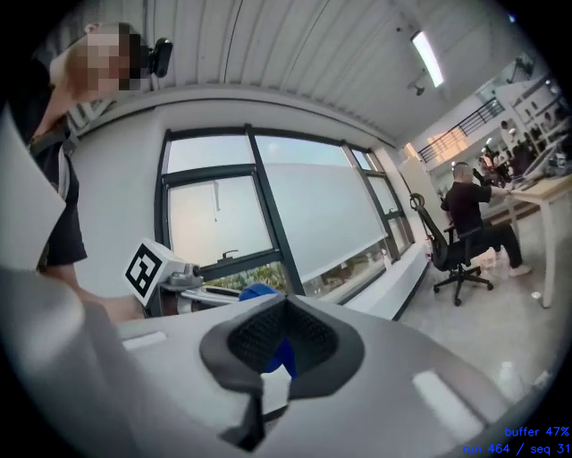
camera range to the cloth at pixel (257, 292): 5.9 inches
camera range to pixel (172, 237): 33.1 inches
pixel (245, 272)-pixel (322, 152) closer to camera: pixel (245, 272)
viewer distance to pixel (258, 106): 46.8 inches
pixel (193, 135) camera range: 44.1 inches
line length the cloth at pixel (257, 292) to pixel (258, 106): 71.6 inches
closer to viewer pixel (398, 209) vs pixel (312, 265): pixel (312, 265)
